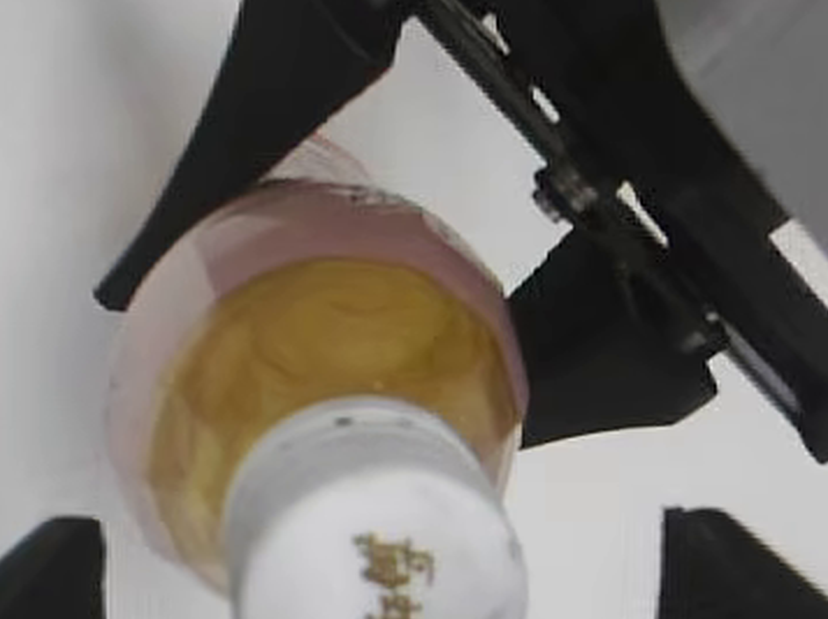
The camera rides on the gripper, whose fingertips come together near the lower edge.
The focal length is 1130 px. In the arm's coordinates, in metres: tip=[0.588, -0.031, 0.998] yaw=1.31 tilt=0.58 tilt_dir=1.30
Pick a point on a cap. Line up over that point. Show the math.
Cap: at (367, 539)
Where the gripper would land: (390, 606)
Error right in the image ≈ -0.004 m
Error up in the image ≈ 0.009 m
Image right, in the arm's axes = (cos(yaw), sin(yaw)) = (cos(1.31), sin(1.31)) = (0.258, 0.966)
Image up, in the arm's axes = (-sin(yaw), cos(yaw)) = (-0.966, 0.258)
Move = error right × image right + error up × image up = -0.004 × (0.258, 0.966) + 0.009 × (-0.966, 0.258) = (-0.010, -0.002) m
Goal = tip + move = (0.588, -0.031) + (-0.010, -0.002) = (0.578, -0.033) m
Distance to move = √((-0.010)² + (-0.002)²) = 0.010 m
Lined up to begin with (within 0.02 m)? 0.010 < 0.02, so yes
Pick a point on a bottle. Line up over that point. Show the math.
Bottle: at (316, 404)
Where the gripper would land: (390, 606)
Error right in the image ≈ 0.005 m, ignoring height (the point only appears left of the landing spot because of the viewpoint)
Error up in the image ≈ 0.012 m
Image right, in the arm's axes = (cos(yaw), sin(yaw)) = (cos(1.31), sin(1.31)) = (0.258, 0.966)
Image up, in the arm's axes = (-sin(yaw), cos(yaw)) = (-0.966, 0.258)
Move = error right × image right + error up × image up = 0.005 × (0.258, 0.966) + 0.012 × (-0.966, 0.258) = (-0.010, 0.008) m
Goal = tip + move = (0.588, -0.031) + (-0.010, 0.008) = (0.578, -0.023) m
Distance to move = √((-0.010)² + 0.008²) = 0.013 m
Lined up to begin with (within 0.02 m)? 0.013 < 0.02, so yes
